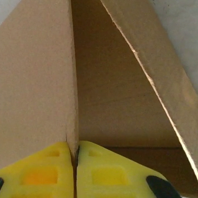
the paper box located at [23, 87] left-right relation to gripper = left
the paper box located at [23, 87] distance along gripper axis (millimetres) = 54
